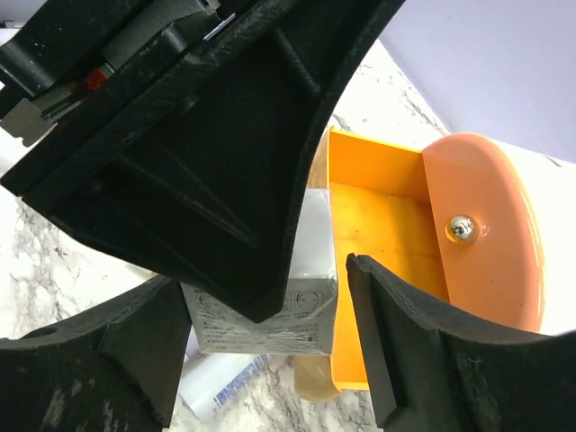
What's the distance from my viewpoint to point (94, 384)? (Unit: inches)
2.7 inches
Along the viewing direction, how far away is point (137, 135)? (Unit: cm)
6.7 centimeters
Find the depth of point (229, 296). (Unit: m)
0.114 meters
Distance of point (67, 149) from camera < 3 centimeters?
No
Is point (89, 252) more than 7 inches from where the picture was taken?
Yes
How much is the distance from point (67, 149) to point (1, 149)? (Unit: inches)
18.1 inches
